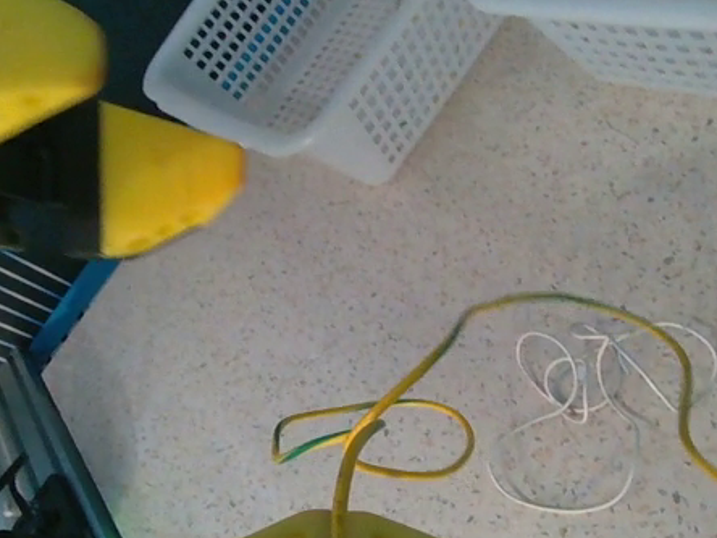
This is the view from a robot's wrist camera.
lens-to-spot at (228, 214) distance (centimeters): 56.6
depth of the spot at (628, 419) (centimeters): 29.7
direct distance the spot at (228, 214)–the spot at (469, 443) (centimeters): 32.3
the spot at (207, 186) z distance from camera (centimeters): 22.9
real distance the spot at (422, 18) to the spot at (249, 365) (centimeters): 25.9
which nearer the spot at (422, 18) or the spot at (249, 365): spot at (422, 18)
